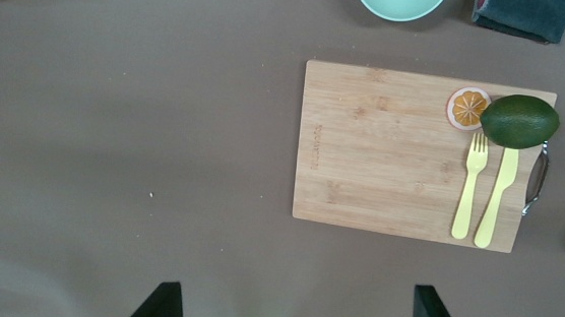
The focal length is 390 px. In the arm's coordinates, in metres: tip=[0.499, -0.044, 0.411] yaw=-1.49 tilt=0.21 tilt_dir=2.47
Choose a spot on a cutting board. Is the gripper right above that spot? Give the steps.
Cutting board: pixel (380, 165)
Going straight down, the gripper lands at: (359, 117)
Error right in the picture ≈ 0.031 m
Error up in the picture ≈ -0.069 m
Picture right, in the arm's axes = (cos(yaw), sin(yaw)) = (cos(-1.49), sin(-1.49)) = (0.081, -0.997)
Picture up, in the arm's axes = (-sin(yaw), cos(yaw)) = (0.997, 0.081)
Move = error right × picture right + error up × picture up = 0.031 × (0.081, -0.997) + (-0.069) × (0.997, 0.081) = (-0.066, -0.036) m
New position = tip + move = (0.499, -0.044) + (-0.066, -0.036) = (0.433, -0.080) m
Length of the move = √((-0.066)² + (-0.036)²) = 0.075 m
Lined up (within 0.02 m)? 0.075 ≥ 0.02, so no
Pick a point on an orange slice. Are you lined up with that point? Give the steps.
Orange slice: pixel (468, 103)
Going straight down, the gripper lands at: (359, 117)
Error right in the picture ≈ 0.143 m
Error up in the picture ≈ 0.023 m
Picture right, in the arm's axes = (cos(yaw), sin(yaw)) = (cos(-1.49), sin(-1.49)) = (0.081, -0.997)
Picture up, in the arm's axes = (-sin(yaw), cos(yaw)) = (0.997, 0.081)
Move = error right × picture right + error up × picture up = 0.143 × (0.081, -0.997) + 0.023 × (0.997, 0.081) = (0.035, -0.141) m
New position = tip + move = (0.499, -0.044) + (0.035, -0.141) = (0.534, -0.185) m
Length of the move = √(0.035² + (-0.141)²) = 0.145 m
Lined up (within 0.02 m)? 0.145 ≥ 0.02, so no
